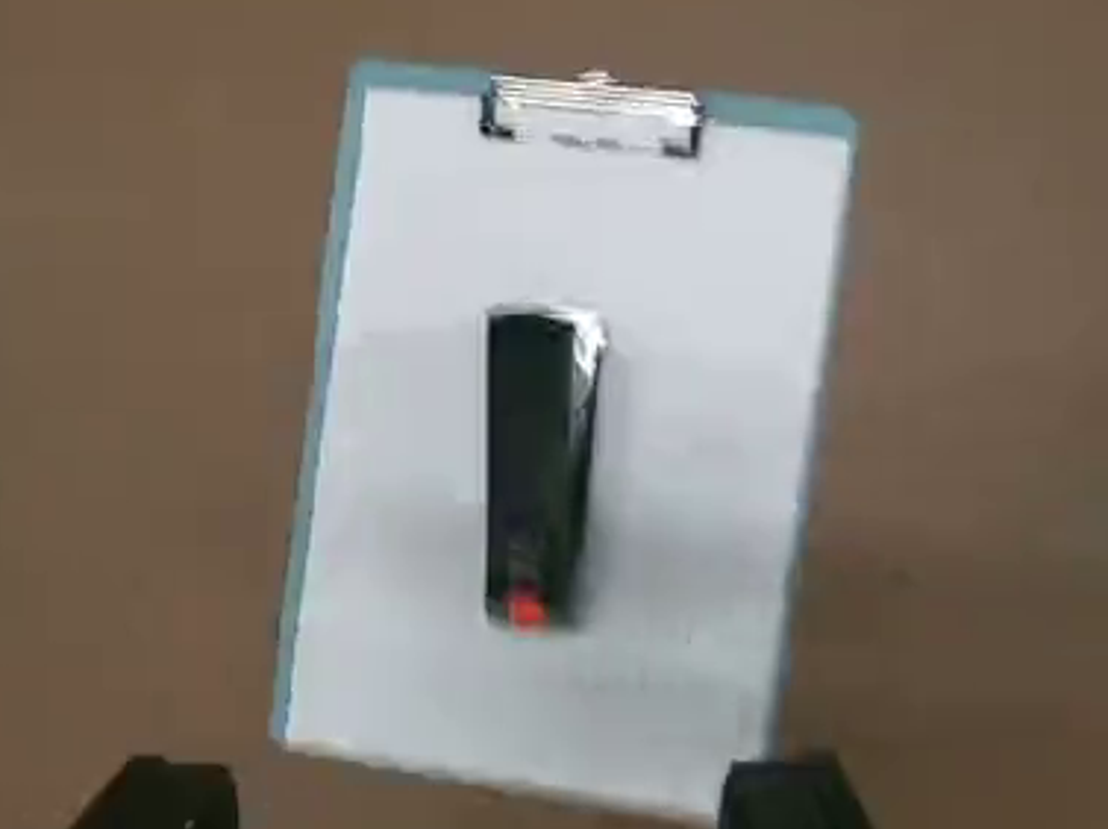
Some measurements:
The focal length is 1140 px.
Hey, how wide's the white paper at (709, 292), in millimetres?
about 218 millimetres
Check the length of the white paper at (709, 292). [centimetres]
about 30.8 centimetres
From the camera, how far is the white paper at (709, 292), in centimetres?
about 48.0 centimetres
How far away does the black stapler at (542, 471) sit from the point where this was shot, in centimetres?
about 42.2 centimetres
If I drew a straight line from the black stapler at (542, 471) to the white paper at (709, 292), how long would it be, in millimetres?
about 116 millimetres
